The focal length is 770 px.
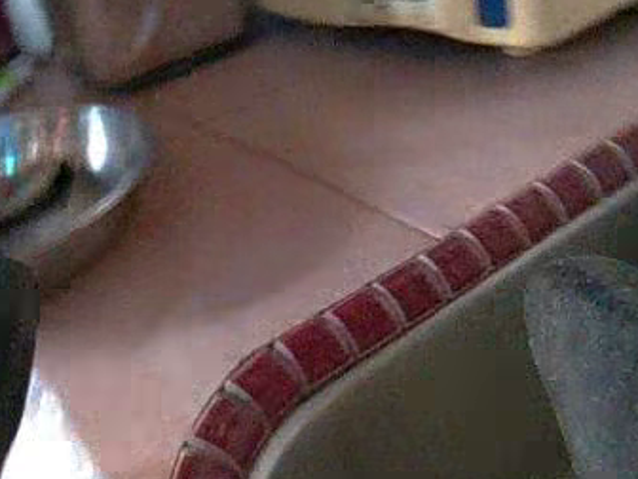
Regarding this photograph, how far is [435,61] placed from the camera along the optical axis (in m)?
0.39

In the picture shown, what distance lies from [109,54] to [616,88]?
270 millimetres

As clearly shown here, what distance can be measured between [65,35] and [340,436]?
12.97 inches

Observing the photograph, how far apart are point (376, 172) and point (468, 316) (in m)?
0.08

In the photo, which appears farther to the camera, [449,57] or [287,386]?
[449,57]

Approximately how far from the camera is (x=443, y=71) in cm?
37.8

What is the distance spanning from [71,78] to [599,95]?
334 millimetres

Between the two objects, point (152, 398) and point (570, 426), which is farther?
point (152, 398)

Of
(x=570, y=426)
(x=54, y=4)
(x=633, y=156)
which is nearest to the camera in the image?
(x=570, y=426)

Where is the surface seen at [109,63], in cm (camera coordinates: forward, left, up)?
(43.3, 12.3, 10.3)

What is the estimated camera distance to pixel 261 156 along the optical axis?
343mm

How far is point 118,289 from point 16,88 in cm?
28.6

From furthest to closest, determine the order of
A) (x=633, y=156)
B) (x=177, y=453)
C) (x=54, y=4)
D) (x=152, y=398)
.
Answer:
(x=54, y=4) > (x=633, y=156) > (x=152, y=398) > (x=177, y=453)

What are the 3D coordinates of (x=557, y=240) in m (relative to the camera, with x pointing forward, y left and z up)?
(0.271, -0.082, 0.000)

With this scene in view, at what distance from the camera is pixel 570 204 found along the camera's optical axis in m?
0.28

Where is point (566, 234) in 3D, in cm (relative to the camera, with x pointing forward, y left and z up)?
(27.3, -8.6, 0.2)

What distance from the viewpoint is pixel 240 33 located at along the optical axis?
1.541 feet

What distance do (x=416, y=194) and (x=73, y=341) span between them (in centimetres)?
13.7

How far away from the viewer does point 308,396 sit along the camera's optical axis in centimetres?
22.3

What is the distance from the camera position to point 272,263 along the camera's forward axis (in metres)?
0.27

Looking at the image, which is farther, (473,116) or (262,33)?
(262,33)

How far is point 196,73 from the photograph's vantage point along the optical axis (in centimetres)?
45.5

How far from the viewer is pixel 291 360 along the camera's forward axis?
22.6 centimetres
